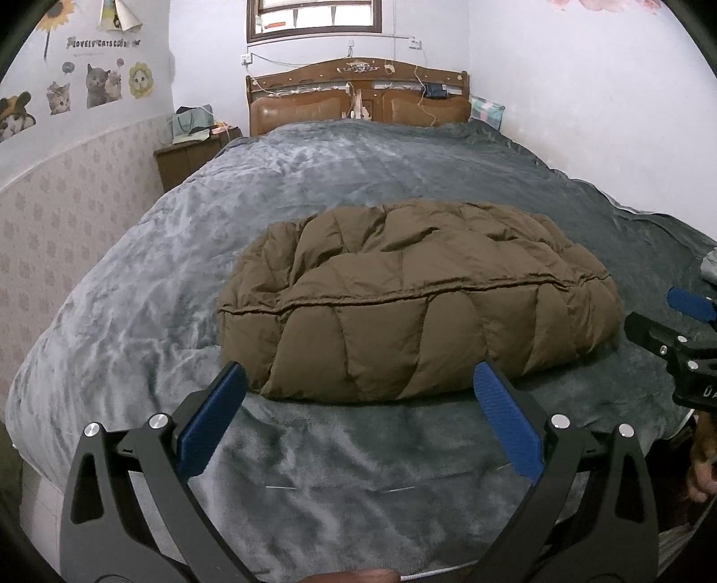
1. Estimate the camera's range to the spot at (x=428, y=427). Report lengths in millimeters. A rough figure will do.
219
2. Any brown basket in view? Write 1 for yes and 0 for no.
0
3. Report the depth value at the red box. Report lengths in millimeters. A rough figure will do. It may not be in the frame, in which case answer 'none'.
none
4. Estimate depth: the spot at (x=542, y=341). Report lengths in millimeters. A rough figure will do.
233
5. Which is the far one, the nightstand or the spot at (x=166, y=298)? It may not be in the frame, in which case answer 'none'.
nightstand
